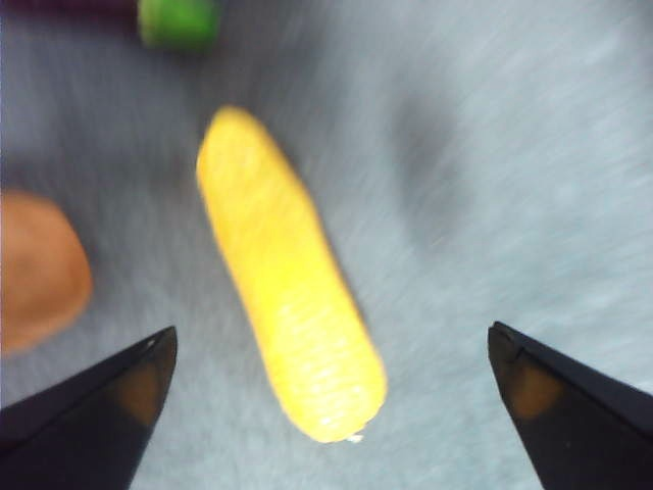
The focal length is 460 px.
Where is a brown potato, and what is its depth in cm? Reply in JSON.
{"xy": [36, 267], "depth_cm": 14.7}
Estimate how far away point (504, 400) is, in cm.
12.3
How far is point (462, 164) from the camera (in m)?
0.22
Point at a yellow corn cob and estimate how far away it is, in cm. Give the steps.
Position in the image: (291, 276)
Edge pixels: (239, 294), (332, 254)
Size in the image = √((332 - 239)² + (294 - 254)²) = 101 px
Actual size ≈ 4.0 cm
Depth = focal length · actual size / size in the image = 460 · 4.0 / 101 = 18.2 cm
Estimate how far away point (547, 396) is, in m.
0.10
